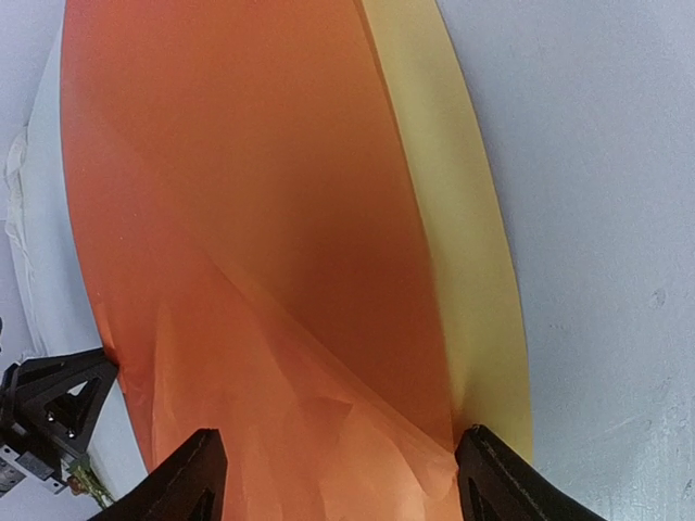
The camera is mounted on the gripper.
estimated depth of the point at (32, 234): 41.2 cm.
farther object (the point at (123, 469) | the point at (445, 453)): The point at (123, 469).
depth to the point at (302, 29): 9.9 cm.
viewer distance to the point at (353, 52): 9.2 cm.
